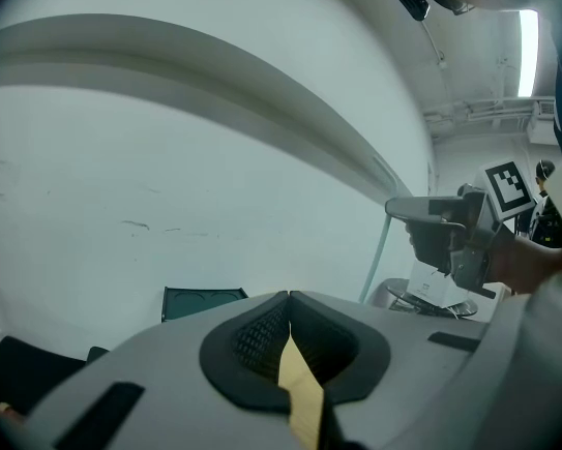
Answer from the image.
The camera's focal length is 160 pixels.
Input: Find the depth of point (235, 242).
Output: 493 mm
Input: depth of point (170, 113)
Output: 329 mm
Input: Depth-wise, point (382, 215) or point (233, 160): which comes first?
Output: Point (233, 160)
Input: Q: distance between point (383, 101) and point (235, 242)?
Output: 1098 mm
Input: Is point (163, 295) nearer to the point the photo was taken from than point (383, 101)? Yes or no?
Output: Yes
Input: Compute the depth of point (181, 285) in camera coordinates.
Output: 410 mm
